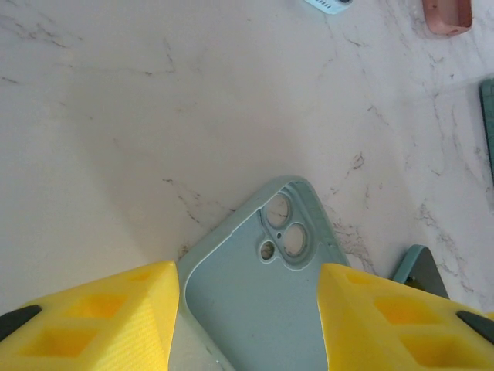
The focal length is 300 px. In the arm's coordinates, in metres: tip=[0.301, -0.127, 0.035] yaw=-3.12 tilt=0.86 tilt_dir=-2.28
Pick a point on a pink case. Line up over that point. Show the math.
Pink case: at (455, 18)
Going straight down, the gripper lands at: (210, 266)
Gap right in the picture ≈ 0.241 m
Gap up in the picture ≈ 0.193 m
Picture right, in the arm's axes = (cos(yaw), sin(yaw)) = (cos(-3.12), sin(-3.12)) = (-1.000, -0.022)
Picture up, in the arm's axes = (-sin(yaw), cos(yaw)) = (0.022, -1.000)
Move = gap right × picture right + gap up × picture up = 0.241 × (-1.000, -0.022) + 0.193 × (0.022, -1.000) = (-0.237, -0.198) m
New position = tip + move = (0.301, -0.127) + (-0.237, -0.198) = (0.064, -0.325) m
Distance to move = √((-0.237)² + (-0.198)²) = 0.309 m
Lined up already (within 0.02 m)? 0.309 ≥ 0.02, so no
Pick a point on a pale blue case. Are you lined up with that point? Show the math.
Pale blue case: at (249, 305)
Going straight down, the gripper lands at: (210, 266)
Gap right in the picture ≈ 0.019 m
Gap up in the picture ≈ -0.018 m
Picture right, in the arm's axes = (cos(yaw), sin(yaw)) = (cos(-3.12), sin(-3.12)) = (-1.000, -0.022)
Picture up, in the arm's axes = (-sin(yaw), cos(yaw)) = (0.022, -1.000)
Move = gap right × picture right + gap up × picture up = 0.019 × (-1.000, -0.022) + (-0.018) × (0.022, -1.000) = (-0.019, 0.018) m
New position = tip + move = (0.301, -0.127) + (-0.019, 0.018) = (0.282, -0.109) m
Distance to move = √((-0.019)² + 0.018²) = 0.026 m
Lined up (within 0.02 m)? 0.026 ≥ 0.02, so no
